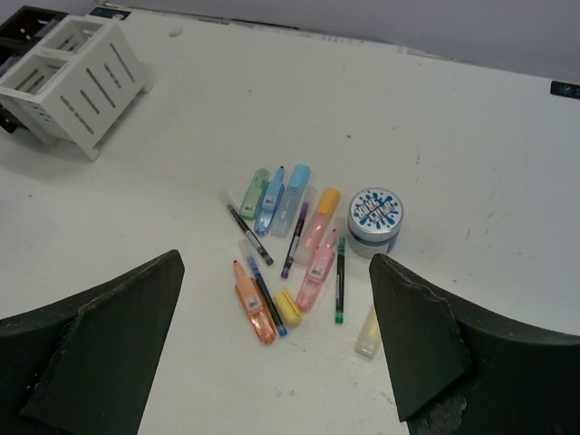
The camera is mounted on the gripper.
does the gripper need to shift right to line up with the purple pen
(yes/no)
yes
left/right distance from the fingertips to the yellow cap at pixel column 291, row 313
0.7cm right
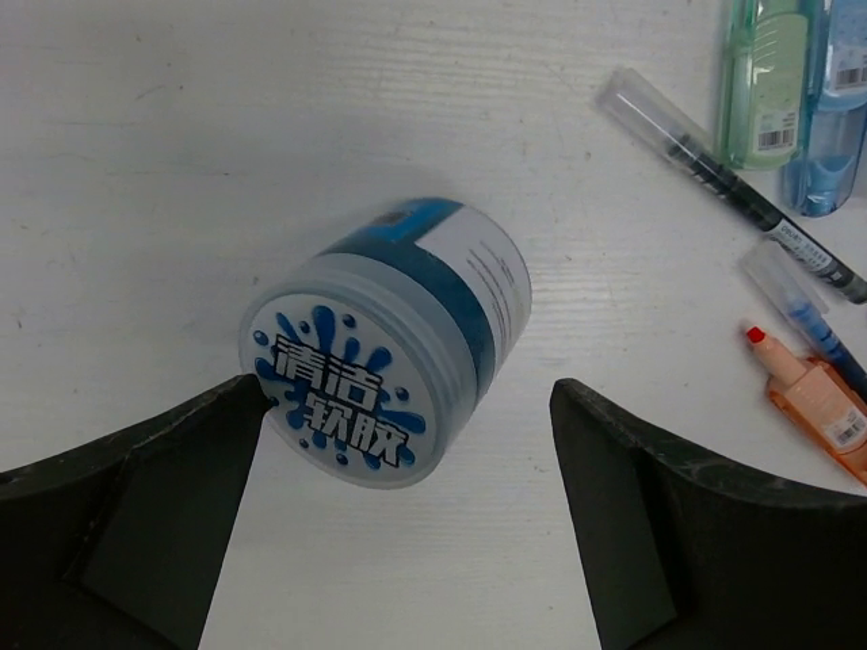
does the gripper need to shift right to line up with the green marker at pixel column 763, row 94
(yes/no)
yes
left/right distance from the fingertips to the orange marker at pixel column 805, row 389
16.7cm right
